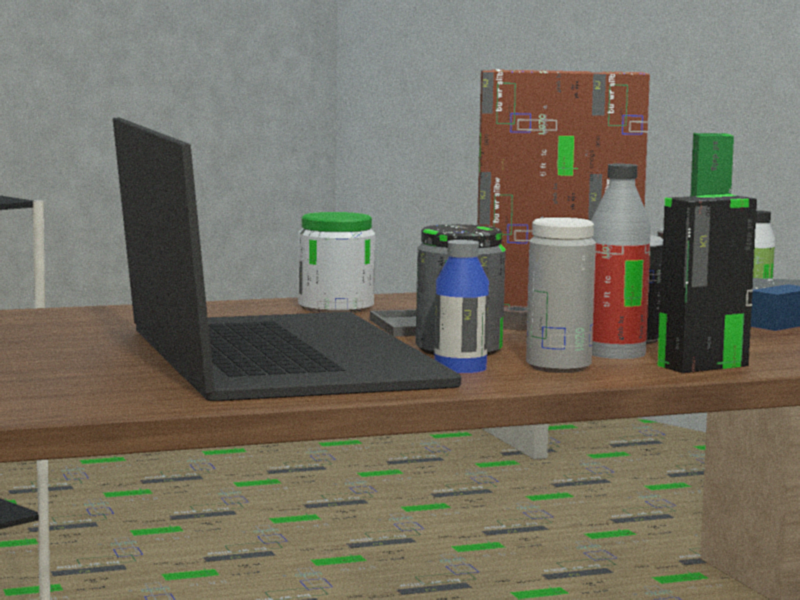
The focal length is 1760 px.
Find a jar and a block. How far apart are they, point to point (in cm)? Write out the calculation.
Jar: at (336, 262), depth ≈ 199.8 cm
Block: at (776, 307), depth ≈ 194.6 cm
Difference in the image plane ≈ 49.1 cm
Depth difference = 199.8 - 194.6 = 5.2 cm
Distance = √(difference in the image plane² + depth difference²) = √(49.1² + 5.2²) = 49.4 cm
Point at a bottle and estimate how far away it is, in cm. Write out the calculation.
Position in the image: (462, 310)
Edges: (460, 372), (463, 240)
Size in the image = √((463 - 460)² + (372 - 240)²) = 132 px
Real size ≈ 12.7 cm
Distance from the camera = focal length · real size / size in the image = 1760 · 12.7 / 132 = 169.3 cm
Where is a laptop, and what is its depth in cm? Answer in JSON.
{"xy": [237, 341], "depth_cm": 176.9}
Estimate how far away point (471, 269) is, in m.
1.690
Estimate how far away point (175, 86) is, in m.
5.843
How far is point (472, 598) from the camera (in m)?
3.840
